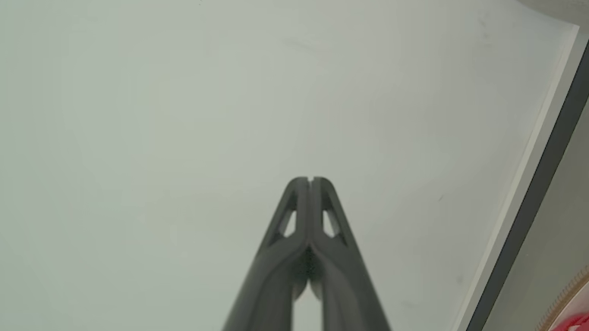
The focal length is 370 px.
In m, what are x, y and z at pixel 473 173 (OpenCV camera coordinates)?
(0.321, 0.013, 0.645)

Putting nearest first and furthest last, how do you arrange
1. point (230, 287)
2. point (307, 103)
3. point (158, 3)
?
point (158, 3) → point (307, 103) → point (230, 287)

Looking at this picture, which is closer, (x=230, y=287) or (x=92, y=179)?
(x=92, y=179)

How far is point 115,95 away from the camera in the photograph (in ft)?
1.849

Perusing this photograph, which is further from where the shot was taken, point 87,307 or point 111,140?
point 87,307

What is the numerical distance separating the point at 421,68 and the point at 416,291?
48.9 centimetres

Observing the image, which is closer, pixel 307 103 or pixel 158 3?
pixel 158 3

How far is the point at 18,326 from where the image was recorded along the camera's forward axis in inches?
31.22

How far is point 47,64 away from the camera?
53.9 centimetres

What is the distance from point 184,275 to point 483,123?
625 mm

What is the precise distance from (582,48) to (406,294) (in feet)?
1.850

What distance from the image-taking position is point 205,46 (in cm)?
53.3

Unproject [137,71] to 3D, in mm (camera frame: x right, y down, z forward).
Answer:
(-230, -138, 548)

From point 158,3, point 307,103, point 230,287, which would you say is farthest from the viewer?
point 230,287

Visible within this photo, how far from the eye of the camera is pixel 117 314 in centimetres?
78.4

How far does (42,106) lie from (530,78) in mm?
762

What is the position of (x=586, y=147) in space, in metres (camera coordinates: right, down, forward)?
(0.486, -0.031, 0.577)

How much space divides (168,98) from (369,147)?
329mm

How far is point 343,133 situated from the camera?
1.976 feet

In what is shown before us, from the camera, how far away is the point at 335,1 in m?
0.506

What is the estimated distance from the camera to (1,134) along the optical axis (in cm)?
58.6

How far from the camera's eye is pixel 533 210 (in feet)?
2.234

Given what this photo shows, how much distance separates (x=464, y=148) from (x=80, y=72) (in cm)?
61.8
